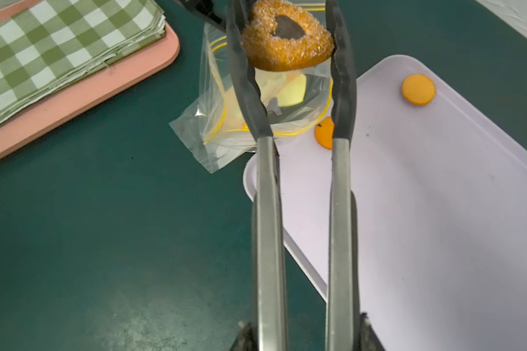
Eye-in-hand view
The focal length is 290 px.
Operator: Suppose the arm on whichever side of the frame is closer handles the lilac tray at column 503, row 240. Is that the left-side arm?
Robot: no
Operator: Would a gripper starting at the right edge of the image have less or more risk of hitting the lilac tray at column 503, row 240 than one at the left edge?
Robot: more
